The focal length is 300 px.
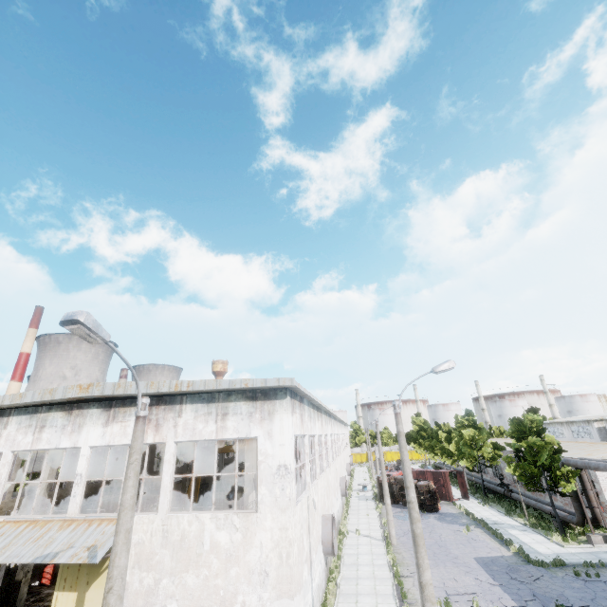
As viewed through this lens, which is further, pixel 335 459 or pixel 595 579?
pixel 335 459

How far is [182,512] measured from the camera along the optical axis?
12.0 m

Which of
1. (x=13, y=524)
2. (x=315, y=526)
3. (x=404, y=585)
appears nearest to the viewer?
(x=13, y=524)

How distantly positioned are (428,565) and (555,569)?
15707mm

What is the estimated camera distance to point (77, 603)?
1127 cm

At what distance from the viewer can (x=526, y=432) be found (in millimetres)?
24766

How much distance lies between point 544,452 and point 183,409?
2679 cm

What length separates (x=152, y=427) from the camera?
43.9ft

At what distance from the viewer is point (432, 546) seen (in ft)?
73.4

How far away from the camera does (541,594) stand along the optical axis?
1538 centimetres

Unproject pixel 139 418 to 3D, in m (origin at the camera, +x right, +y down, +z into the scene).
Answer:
(-3.79, 2.67, 7.04)

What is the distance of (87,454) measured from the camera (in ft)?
44.1

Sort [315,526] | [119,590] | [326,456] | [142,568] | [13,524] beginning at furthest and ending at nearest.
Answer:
[326,456]
[315,526]
[13,524]
[142,568]
[119,590]

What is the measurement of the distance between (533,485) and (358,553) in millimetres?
15018

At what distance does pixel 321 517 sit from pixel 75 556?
40.5 ft

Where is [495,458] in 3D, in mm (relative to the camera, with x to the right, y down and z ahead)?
(22386, 18074, 35375)

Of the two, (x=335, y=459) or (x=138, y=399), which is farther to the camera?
(x=335, y=459)

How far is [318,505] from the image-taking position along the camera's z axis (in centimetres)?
1752

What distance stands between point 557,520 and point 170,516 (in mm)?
27814

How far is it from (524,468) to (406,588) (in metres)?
14.6

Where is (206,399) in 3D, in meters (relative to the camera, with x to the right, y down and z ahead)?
(-4.31, 4.27, 13.45)

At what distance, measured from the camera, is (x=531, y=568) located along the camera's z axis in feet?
59.6

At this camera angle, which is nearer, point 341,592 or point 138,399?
point 138,399
